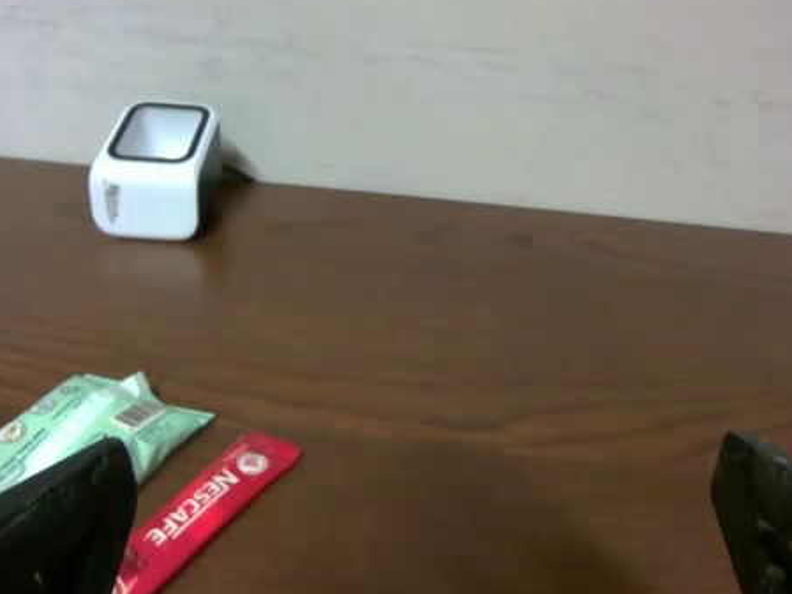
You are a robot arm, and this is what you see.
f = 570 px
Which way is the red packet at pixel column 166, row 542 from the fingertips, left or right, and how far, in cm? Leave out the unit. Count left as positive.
+10.8
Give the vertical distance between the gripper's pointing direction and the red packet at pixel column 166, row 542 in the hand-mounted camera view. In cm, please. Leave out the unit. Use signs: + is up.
-13.5
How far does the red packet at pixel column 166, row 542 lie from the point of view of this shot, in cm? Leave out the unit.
24.6
